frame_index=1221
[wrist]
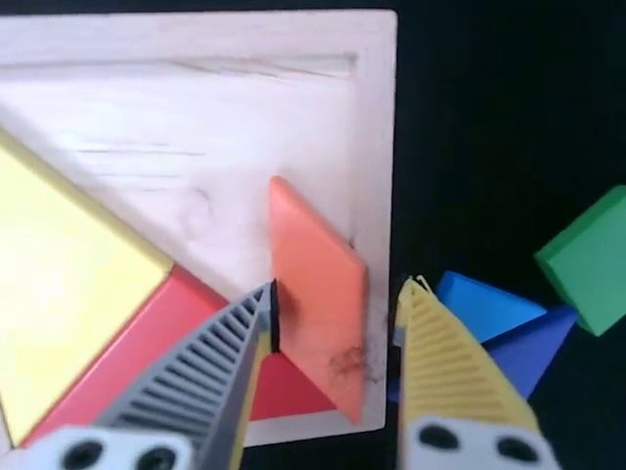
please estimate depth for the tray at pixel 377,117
0.121 m.
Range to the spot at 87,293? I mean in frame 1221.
0.121 m.
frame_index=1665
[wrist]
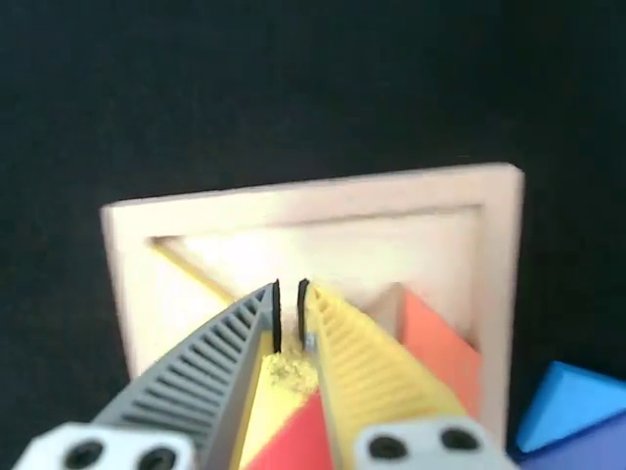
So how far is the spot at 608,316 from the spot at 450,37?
0.110 m.
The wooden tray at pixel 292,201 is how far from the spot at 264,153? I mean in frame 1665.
0.017 m.
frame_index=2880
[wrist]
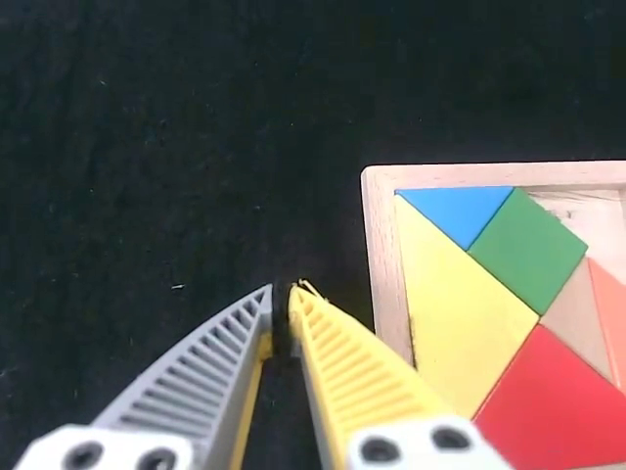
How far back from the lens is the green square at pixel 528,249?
0.179 m.
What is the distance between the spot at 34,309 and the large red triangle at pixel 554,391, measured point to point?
0.191 m.
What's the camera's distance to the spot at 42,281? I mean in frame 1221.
0.119 m.
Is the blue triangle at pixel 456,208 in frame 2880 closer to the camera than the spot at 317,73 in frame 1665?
No.
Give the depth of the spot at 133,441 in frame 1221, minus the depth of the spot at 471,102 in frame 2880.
-0.129 m.
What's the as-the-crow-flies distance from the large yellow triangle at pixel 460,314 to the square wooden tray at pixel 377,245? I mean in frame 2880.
0.041 m.
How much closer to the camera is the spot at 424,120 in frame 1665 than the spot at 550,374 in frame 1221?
0.020 m.
